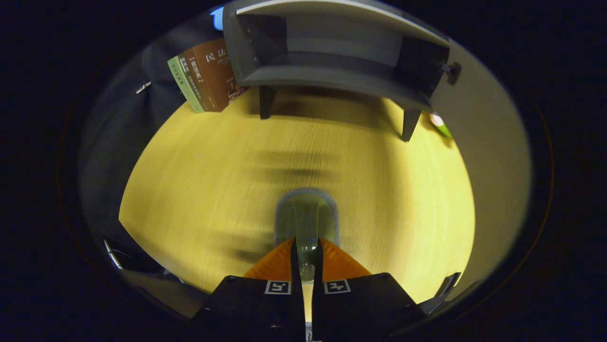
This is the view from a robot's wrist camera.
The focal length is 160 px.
1. What's the as-the-crow-flies distance from point (206, 194) to point (386, 184), in m?
0.250
2. What distance is point (206, 194) from the camera at, in m?
0.185
3. What's the camera's distance to point (215, 215), in m?
0.176
4. Let me know the depth of point (350, 273). Report lengths in m.
0.079
5. Depth estimate for point (262, 250), please. Report lengths in m.
0.161
6. What is the direct line distance between point (376, 281) and point (215, 215), in m?
0.199
7. Which is farther out, point (376, 281) or point (386, 184)?
point (386, 184)
8. Is point (396, 206) less than 0.3 m away from where the picture was taken? (yes/no)
yes
